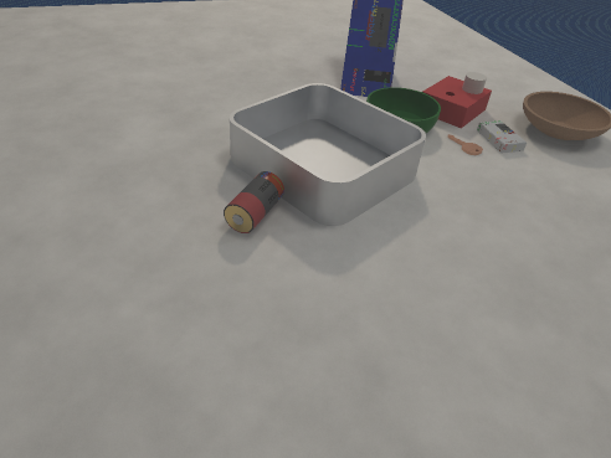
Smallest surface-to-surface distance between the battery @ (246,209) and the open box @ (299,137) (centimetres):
0.4
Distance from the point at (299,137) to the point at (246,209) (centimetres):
18.5
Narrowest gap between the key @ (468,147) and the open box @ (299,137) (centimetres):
8.4
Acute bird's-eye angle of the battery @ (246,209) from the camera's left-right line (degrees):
65
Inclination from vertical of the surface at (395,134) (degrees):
0
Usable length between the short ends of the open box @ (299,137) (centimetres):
16.4
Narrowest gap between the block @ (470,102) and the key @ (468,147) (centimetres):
3.0
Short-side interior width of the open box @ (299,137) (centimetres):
14.6
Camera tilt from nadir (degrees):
49
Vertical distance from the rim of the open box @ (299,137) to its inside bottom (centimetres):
4.7
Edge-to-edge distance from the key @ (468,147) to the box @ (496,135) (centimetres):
2.0
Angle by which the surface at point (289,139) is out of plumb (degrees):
90
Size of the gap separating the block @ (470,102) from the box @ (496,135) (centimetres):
1.7
